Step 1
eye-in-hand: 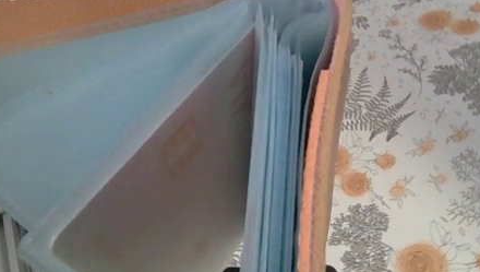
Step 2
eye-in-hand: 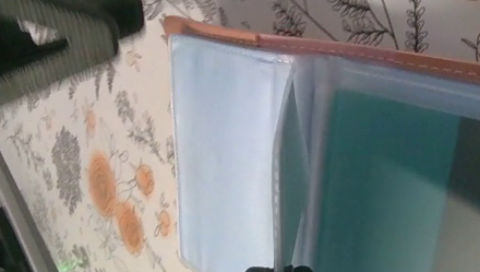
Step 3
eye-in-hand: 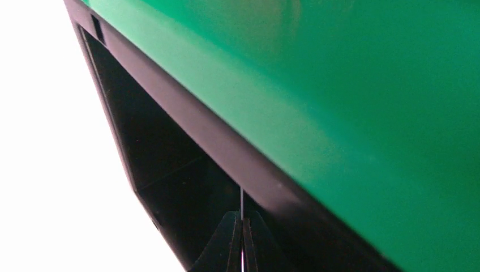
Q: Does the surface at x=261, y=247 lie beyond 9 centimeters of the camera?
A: no
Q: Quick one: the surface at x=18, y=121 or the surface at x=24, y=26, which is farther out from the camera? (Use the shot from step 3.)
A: the surface at x=18, y=121
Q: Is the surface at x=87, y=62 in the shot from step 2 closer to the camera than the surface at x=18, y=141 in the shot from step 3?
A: yes
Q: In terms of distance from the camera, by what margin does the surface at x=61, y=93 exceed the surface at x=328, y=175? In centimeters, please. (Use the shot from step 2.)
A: around 20.8 centimeters
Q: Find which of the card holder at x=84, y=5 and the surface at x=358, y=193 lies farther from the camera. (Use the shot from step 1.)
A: the surface at x=358, y=193
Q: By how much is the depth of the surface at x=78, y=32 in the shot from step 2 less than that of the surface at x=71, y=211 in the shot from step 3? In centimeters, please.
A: 14.1 centimeters
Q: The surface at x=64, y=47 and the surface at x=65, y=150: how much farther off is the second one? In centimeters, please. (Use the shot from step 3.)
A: around 4.5 centimeters
